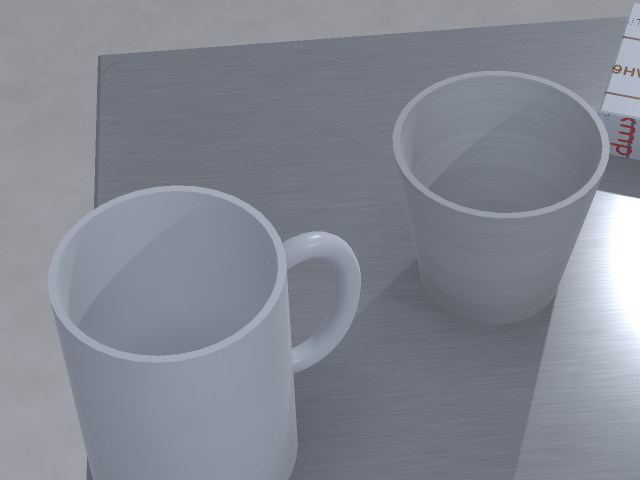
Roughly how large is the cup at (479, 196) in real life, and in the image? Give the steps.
Real size ~ 10.8 cm
Edges: (437, 304), (528, 74)
Size in pixels = sqrt((528 - 437)**2 + (304 - 74)**2) = 247 px
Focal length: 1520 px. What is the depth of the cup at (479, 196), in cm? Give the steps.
Distance from the camera = focal length * real size / size in pixels = 1520 * 10.8 / 247 = 66.5 cm
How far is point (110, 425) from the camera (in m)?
0.555
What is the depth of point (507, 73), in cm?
65.8
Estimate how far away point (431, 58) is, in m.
0.791
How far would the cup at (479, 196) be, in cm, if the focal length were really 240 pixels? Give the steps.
Distance from the camera = focal length * real size / size in pixels = 240 * 10.8 / 247 = 10.5 cm
